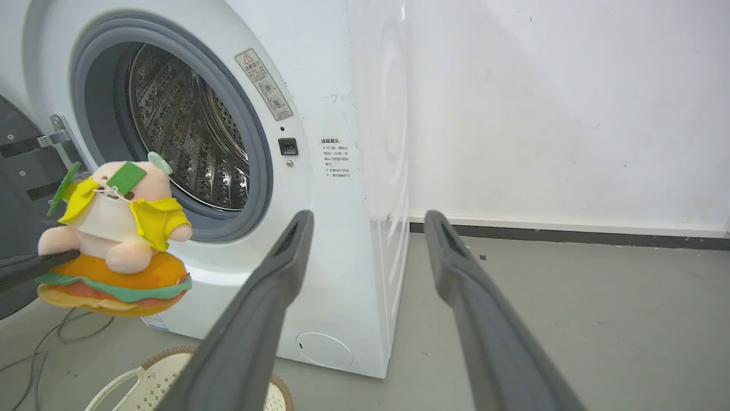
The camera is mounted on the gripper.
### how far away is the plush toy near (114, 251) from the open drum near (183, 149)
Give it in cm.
41.4 centimeters.

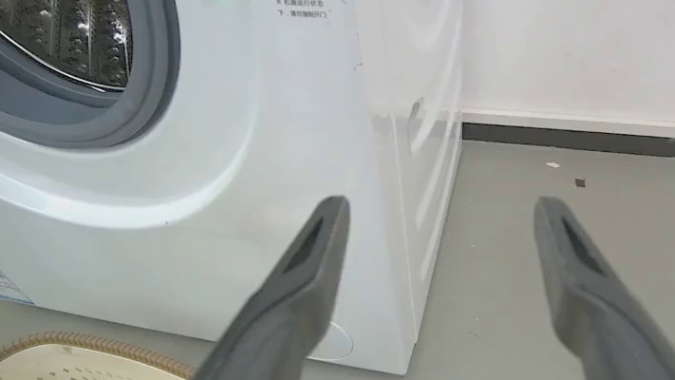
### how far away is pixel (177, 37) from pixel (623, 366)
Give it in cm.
35.4 centimeters.

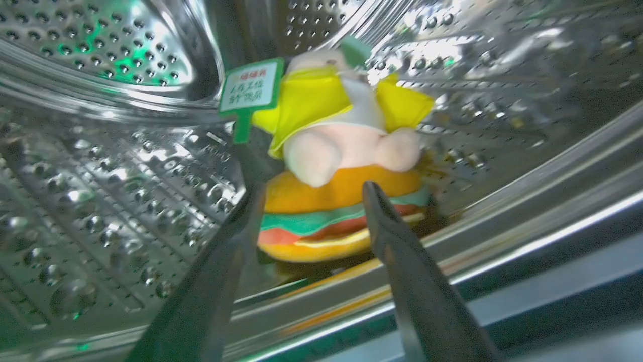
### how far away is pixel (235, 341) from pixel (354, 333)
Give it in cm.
5.5 centimeters.

